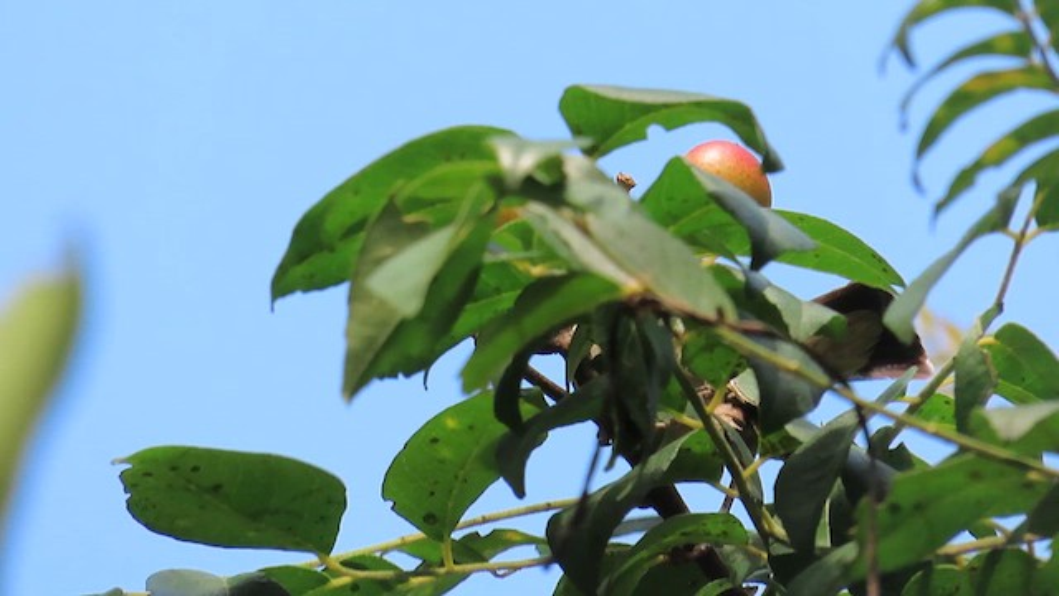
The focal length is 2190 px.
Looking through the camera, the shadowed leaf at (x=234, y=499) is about 59.7 cm away.
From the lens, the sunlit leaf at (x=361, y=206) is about 52.0 cm away.
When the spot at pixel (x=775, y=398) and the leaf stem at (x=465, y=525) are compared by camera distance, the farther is the leaf stem at (x=465, y=525).
